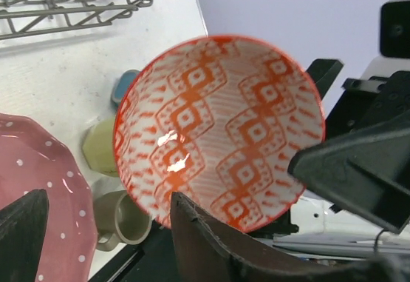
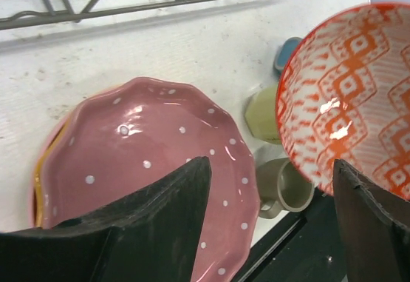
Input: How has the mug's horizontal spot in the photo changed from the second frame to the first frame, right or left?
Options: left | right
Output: left
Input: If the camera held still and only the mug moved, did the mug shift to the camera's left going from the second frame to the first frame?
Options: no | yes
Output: yes
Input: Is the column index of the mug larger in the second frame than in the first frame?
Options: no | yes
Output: yes
